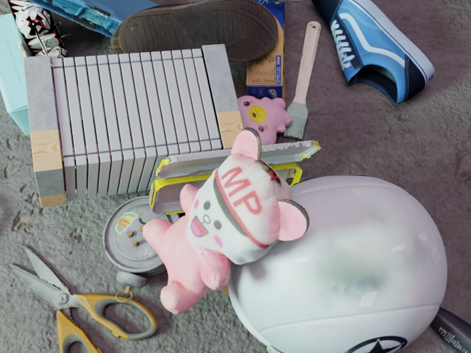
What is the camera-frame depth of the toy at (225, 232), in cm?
69.3
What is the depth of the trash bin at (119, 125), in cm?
79.3
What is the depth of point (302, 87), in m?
0.938
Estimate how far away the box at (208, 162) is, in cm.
78.0
